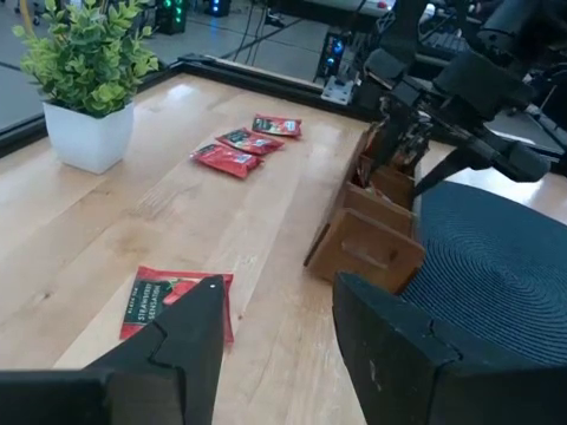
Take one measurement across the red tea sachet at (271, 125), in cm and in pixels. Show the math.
Physical size: about 7.7 cm
Opposite edges: (252, 123), (300, 129)
Size in pixels = sqrt((300 - 252)^2 + (129 - 123)^2) = 48 px
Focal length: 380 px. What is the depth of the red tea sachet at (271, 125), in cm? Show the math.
Distance = focal length * physical size / size in pixels = 380 * 7.7 / 48 = 61.0 cm
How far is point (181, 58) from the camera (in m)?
0.79
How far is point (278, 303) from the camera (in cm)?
30.6
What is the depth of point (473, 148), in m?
0.33
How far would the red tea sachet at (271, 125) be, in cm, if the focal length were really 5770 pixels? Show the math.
Distance = focal length * physical size / size in pixels = 5770 * 7.7 / 48 = 925.6 cm
